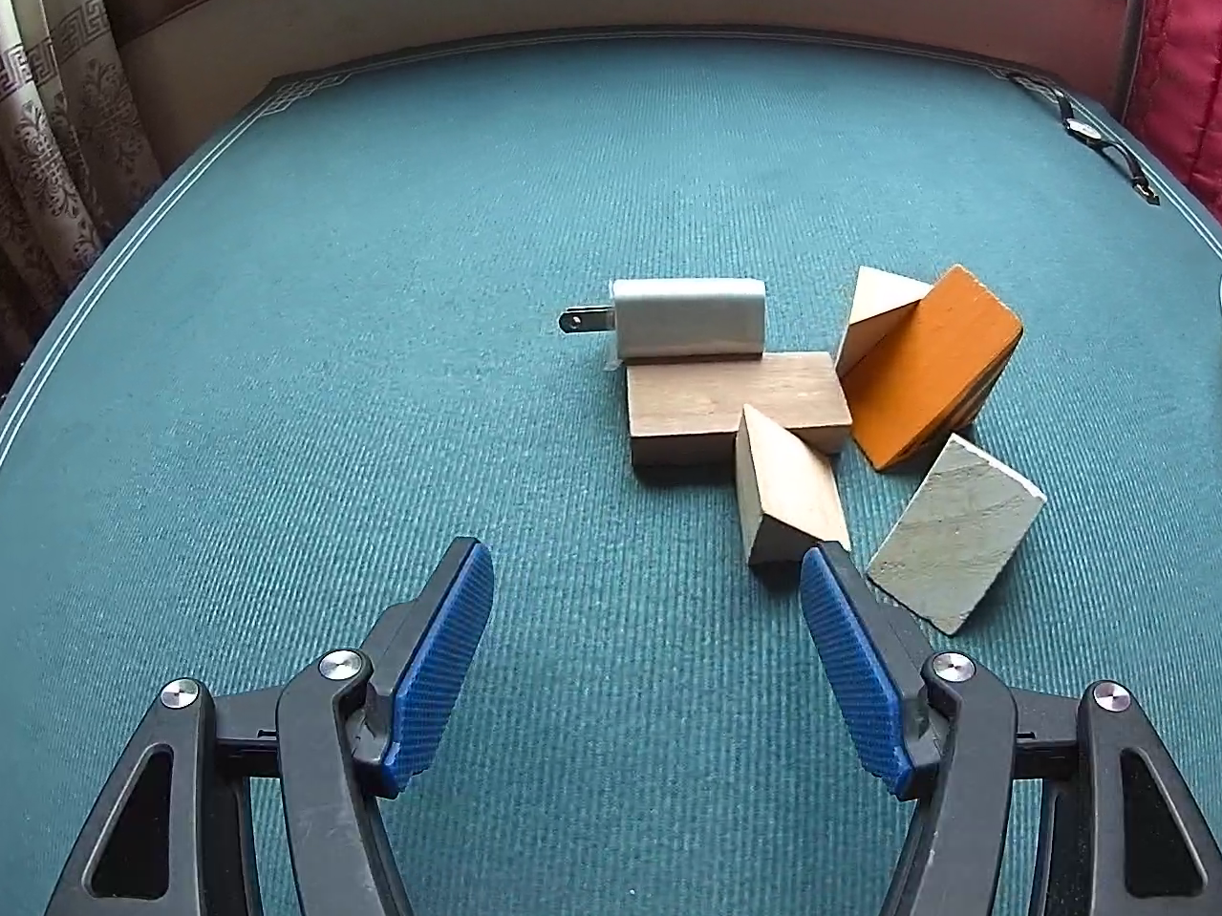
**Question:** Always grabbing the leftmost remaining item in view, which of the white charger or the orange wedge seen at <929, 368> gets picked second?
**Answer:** The orange wedge

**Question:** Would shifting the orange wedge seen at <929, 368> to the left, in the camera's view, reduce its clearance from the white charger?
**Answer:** Yes

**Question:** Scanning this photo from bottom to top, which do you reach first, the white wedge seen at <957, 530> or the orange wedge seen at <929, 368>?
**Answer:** The white wedge

